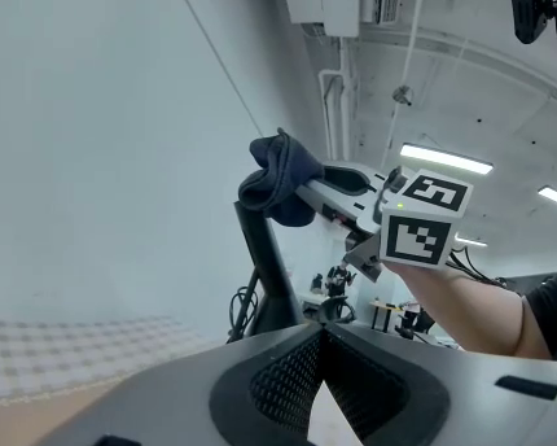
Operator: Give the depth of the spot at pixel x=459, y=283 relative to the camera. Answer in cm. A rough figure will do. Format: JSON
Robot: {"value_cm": 16}
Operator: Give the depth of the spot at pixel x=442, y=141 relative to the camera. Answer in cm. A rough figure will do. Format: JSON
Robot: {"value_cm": 238}
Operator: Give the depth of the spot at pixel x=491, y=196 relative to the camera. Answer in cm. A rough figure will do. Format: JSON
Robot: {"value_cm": 276}
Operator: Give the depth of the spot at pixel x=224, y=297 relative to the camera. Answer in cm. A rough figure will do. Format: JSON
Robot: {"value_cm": 156}
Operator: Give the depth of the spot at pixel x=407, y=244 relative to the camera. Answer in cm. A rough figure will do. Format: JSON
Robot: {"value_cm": 15}
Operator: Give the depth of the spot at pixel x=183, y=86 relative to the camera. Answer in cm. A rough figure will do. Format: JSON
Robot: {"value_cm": 86}
